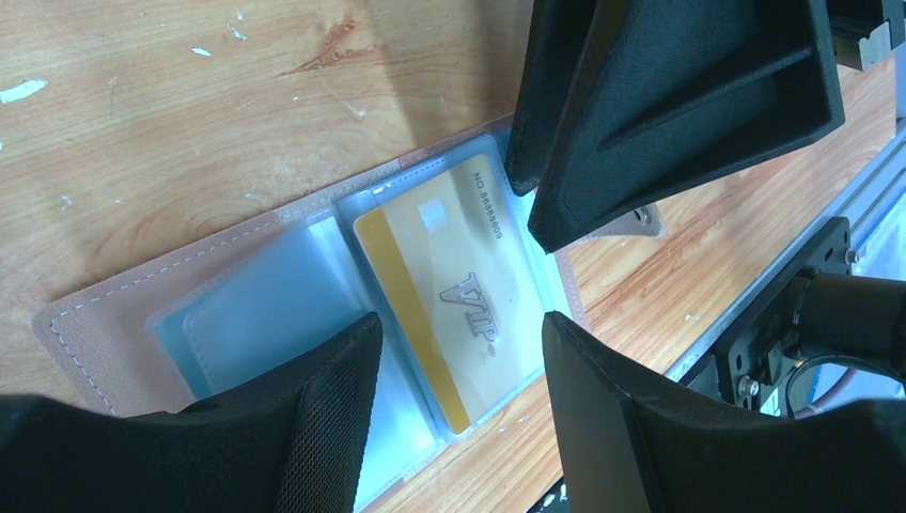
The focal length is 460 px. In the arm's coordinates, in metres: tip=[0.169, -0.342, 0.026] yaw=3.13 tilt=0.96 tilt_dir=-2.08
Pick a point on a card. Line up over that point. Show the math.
Card: at (441, 241)
Where the gripper would land: (442, 313)
Gap right in the image ≈ -0.001 m
Gap up in the image ≈ 0.024 m
Image right, in the arm's axes = (cos(yaw), sin(yaw)) = (cos(3.13), sin(3.13)) = (-1.000, 0.012)
Image up, in the arm's axes = (-sin(yaw), cos(yaw)) = (-0.012, -1.000)
Move = gap right × image right + gap up × image up = -0.001 × (-1.000, 0.012) + 0.024 × (-0.012, -1.000) = (0.001, -0.024) m
Goal = tip + move = (0.169, -0.342) + (0.001, -0.024) = (0.170, -0.366) m
Length of the move = √(0.001² + (-0.024)²) = 0.024 m
Lined up before the move (within 0.02 m)? 0.024 ≥ 0.02, so no
